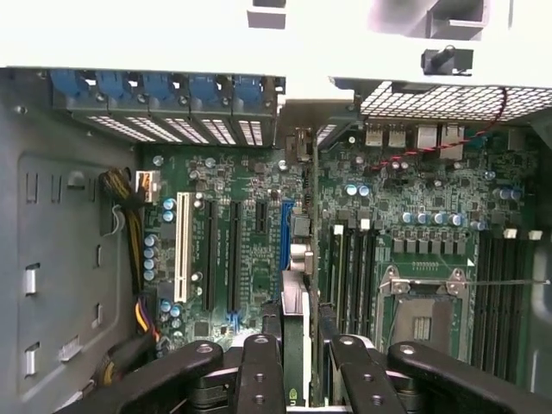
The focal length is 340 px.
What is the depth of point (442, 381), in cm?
8.7
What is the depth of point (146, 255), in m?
0.267
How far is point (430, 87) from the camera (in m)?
0.136
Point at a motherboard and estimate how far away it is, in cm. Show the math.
Location: (420, 235)
Edges: (146, 229), (527, 257)
Size in pixels = √((527 - 146)² + (257 - 229)²) = 382 px
Actual size ≈ 31.5 cm
Depth = focal length · actual size / size in pixels = 340 · 31.5 / 382 = 28.0 cm
